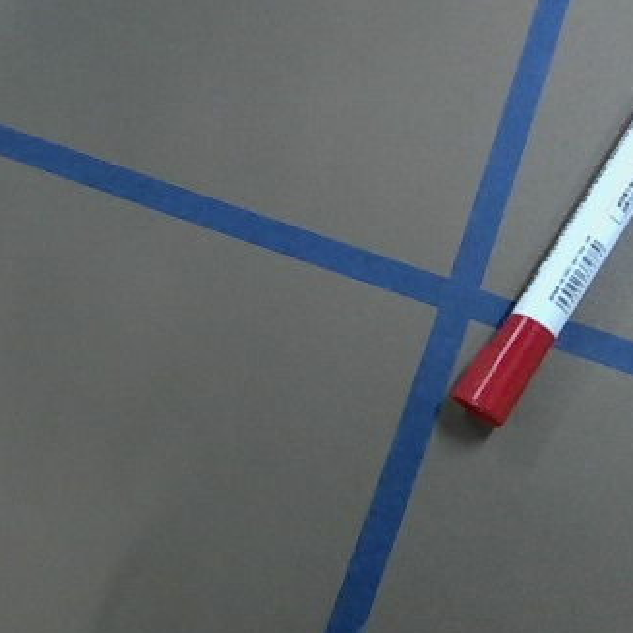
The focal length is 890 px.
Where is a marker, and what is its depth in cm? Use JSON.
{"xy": [496, 376], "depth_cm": 25.6}
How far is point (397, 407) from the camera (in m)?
0.267
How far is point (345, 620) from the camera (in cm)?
25.1
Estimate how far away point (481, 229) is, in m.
0.282
